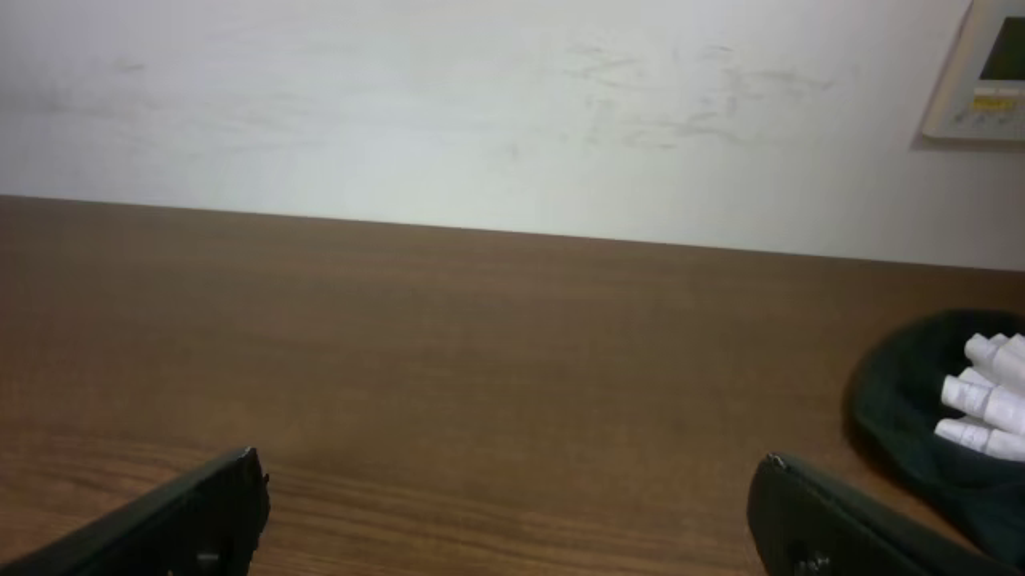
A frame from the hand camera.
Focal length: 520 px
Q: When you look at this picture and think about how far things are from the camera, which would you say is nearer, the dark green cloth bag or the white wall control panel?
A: The dark green cloth bag.
